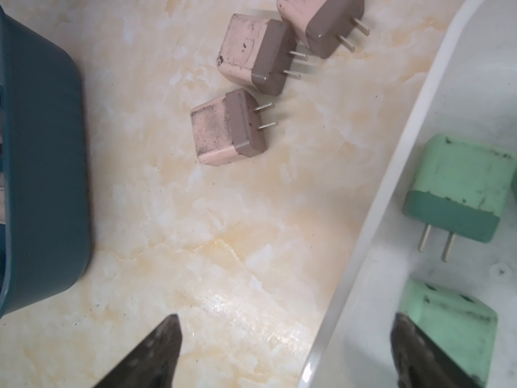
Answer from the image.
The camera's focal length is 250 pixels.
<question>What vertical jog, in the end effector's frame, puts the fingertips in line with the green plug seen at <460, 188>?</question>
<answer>Move the gripper 3.4 cm up.</answer>
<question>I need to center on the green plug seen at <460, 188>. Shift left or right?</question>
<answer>Going by the photo, right.</answer>
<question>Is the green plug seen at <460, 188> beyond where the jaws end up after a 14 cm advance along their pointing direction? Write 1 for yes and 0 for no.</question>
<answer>0</answer>
